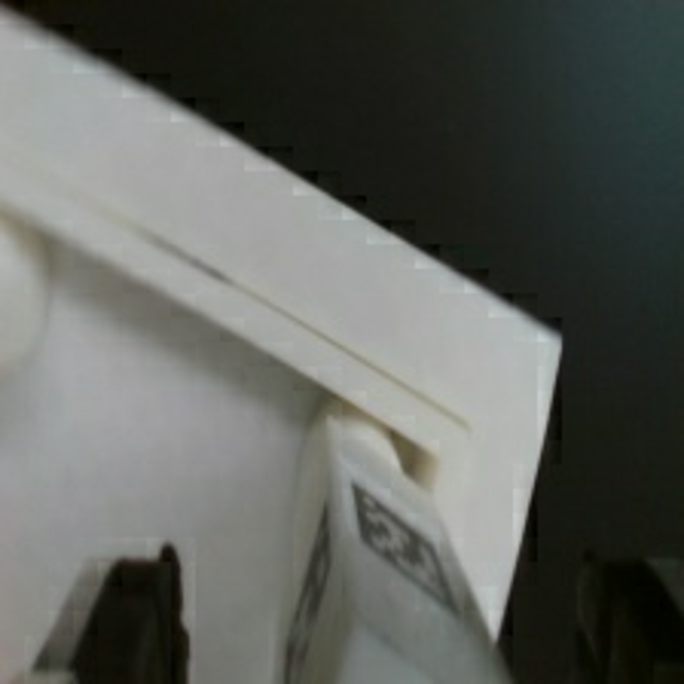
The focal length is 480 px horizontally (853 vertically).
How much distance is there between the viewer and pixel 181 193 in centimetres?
12.4

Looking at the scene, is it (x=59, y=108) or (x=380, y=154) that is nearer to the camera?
(x=59, y=108)

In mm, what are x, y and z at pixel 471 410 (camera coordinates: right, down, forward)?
(32, 11, 125)

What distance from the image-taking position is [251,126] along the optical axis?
15.0 centimetres

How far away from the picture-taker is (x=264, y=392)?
0.502 ft

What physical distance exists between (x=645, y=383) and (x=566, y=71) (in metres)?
0.07

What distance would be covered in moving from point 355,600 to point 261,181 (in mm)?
75

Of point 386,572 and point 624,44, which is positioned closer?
point 386,572

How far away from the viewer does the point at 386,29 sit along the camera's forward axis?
5.92 inches

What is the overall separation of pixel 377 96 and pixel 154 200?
2.71 inches

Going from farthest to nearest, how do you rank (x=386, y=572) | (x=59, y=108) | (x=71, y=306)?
(x=71, y=306) > (x=59, y=108) > (x=386, y=572)

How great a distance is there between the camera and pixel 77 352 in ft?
0.49

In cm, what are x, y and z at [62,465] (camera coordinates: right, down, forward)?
(-8.9, 2.3, 15.2)

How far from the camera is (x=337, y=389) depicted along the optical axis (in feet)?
0.42

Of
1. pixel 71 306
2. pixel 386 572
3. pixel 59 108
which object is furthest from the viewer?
pixel 71 306

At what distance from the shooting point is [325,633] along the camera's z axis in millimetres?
74

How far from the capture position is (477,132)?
0.506 ft

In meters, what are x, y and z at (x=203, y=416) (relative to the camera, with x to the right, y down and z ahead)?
(-0.046, 0.014, 0.153)

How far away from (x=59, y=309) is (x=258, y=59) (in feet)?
0.24

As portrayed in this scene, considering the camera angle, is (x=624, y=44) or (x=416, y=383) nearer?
(x=416, y=383)

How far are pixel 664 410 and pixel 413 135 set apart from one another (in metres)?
0.10

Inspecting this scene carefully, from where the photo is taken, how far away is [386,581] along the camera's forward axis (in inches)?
3.04

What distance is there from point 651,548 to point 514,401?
0.260ft
